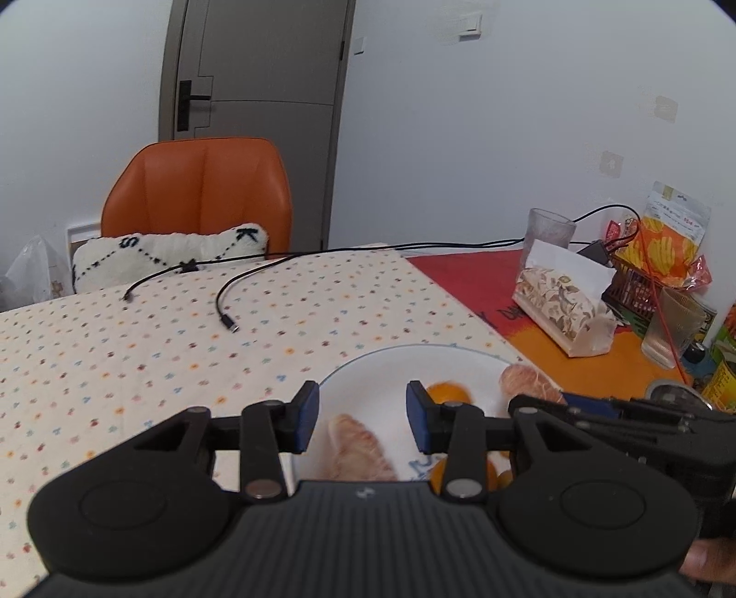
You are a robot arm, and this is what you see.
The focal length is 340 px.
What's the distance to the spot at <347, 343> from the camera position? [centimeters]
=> 32.8 cm
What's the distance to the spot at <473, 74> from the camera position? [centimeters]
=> 83.1 cm
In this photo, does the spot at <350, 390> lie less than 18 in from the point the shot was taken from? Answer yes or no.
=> yes
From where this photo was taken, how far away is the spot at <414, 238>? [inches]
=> 48.9 in
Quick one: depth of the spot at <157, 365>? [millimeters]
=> 263 mm
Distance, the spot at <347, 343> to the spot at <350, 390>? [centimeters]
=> 9.8 cm
